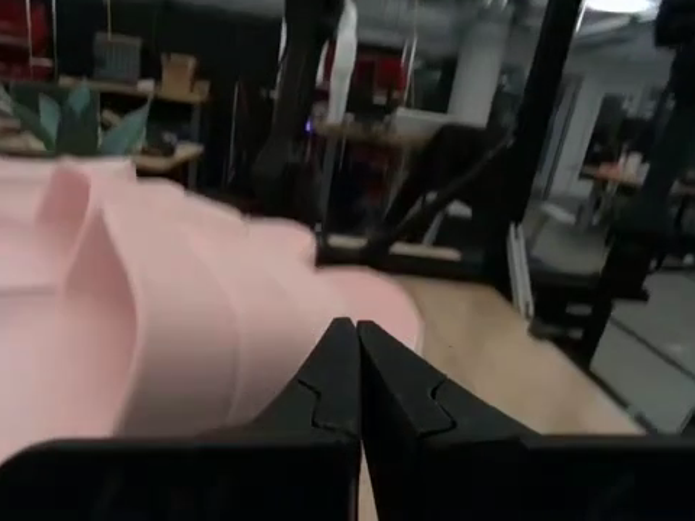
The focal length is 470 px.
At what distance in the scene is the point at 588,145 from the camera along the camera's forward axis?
17.308 feet

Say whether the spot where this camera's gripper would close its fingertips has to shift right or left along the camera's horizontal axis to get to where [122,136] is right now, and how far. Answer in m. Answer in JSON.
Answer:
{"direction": "left", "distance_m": 0.283}

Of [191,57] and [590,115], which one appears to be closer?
[191,57]

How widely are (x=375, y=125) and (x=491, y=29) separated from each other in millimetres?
3044

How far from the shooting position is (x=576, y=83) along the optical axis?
518.9 cm

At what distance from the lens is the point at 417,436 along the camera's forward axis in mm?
60

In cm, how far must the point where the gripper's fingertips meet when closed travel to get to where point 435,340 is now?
49.7

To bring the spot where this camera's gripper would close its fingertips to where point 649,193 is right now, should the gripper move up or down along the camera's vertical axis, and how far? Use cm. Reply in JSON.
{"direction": "up", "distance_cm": 12.7}

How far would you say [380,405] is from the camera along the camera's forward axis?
0.078m

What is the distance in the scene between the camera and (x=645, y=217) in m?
0.802

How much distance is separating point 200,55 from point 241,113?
686mm

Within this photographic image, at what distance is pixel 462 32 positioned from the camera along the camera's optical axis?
4676mm

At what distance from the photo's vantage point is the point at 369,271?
790 millimetres

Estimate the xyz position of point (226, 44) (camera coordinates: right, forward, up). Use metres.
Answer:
(-1.133, 4.303, 2.020)

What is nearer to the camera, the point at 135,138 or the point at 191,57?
the point at 135,138

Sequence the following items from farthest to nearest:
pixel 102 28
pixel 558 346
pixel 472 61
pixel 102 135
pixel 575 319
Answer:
pixel 472 61 → pixel 102 28 → pixel 575 319 → pixel 558 346 → pixel 102 135

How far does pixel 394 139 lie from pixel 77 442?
2.516m

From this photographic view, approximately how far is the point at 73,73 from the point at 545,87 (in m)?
4.644

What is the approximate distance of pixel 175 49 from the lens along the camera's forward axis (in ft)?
13.966

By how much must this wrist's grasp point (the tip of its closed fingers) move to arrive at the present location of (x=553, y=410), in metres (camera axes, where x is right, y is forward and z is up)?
(0.205, 0.375, -0.131)

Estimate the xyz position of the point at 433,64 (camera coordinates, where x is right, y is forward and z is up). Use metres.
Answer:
(0.838, 4.693, 1.931)

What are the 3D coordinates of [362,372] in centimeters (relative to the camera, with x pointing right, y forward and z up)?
(0.3, 8.3, -2.0)

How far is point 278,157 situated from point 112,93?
13.850ft

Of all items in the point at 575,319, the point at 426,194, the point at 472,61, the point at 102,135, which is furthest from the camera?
the point at 472,61

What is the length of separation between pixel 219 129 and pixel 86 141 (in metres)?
4.145

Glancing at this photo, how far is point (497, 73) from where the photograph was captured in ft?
15.858
